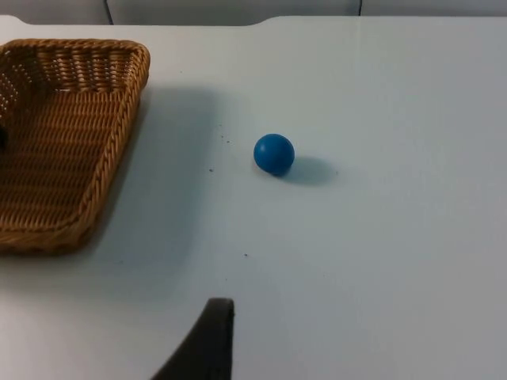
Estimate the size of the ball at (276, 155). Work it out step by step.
Real size ≈ 4.3 cm
Opposite edges: (255, 144), (292, 163)
Size in the image = √((292 − 255)² + (163 − 144)²) = 42 px
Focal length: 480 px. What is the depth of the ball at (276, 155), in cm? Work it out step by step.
Depth = focal length × real size ÷ size in the image = 480 × 4.3 ÷ 42 = 49.1 cm
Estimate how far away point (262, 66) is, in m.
0.641
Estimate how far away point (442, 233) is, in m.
0.453
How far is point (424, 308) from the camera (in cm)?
40.4
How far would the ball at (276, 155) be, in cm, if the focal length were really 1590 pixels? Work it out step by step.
Depth = focal length × real size ÷ size in the image = 1590 × 4.3 ÷ 42 = 162.8 cm
